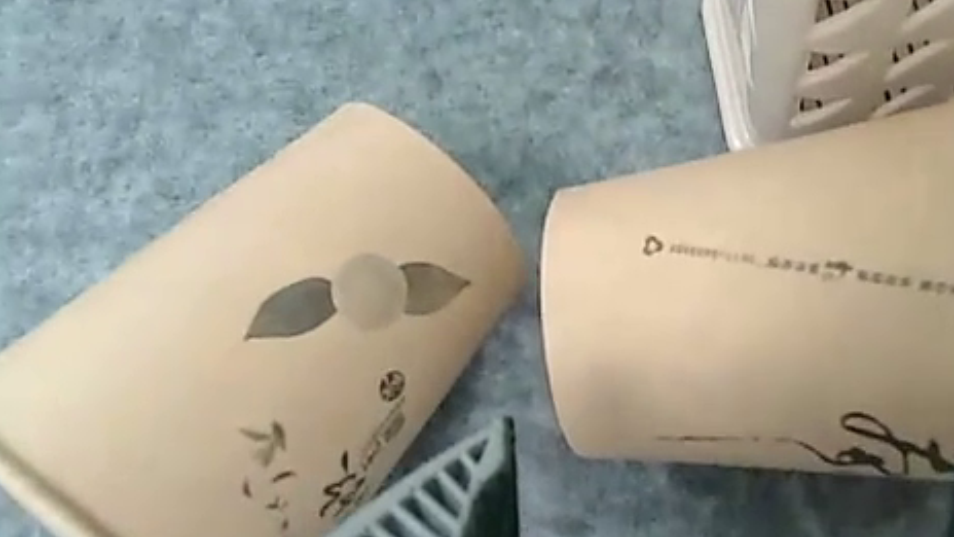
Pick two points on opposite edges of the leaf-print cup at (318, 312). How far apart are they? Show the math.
Real span ≈ 8.2 cm
Edges: (55, 529), (474, 184)
Span in the image = √((474 - 55)² + (529 - 184)²) = 543 px
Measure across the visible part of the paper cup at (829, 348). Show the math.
Real span ≈ 5.3 cm
Edges: (829, 132), (829, 470)
Span in the image = 470 - 132 = 338 px
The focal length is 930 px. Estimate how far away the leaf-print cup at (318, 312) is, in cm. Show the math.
Depth = focal length × real span / span in the image = 930 × 8.2 / 543 = 14.0 cm
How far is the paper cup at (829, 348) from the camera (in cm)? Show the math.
Depth = focal length × real span / span in the image = 930 × 5.3 / 338 = 14.6 cm
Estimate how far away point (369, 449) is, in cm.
15.2
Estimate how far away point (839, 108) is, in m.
0.18
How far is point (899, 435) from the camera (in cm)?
13.9
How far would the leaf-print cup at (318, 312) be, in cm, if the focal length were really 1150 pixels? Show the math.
Depth = focal length × real span / span in the image = 1150 × 8.2 / 543 = 17.4 cm
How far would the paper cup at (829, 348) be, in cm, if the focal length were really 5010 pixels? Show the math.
Depth = focal length × real span / span in the image = 5010 × 5.3 / 338 = 78.6 cm
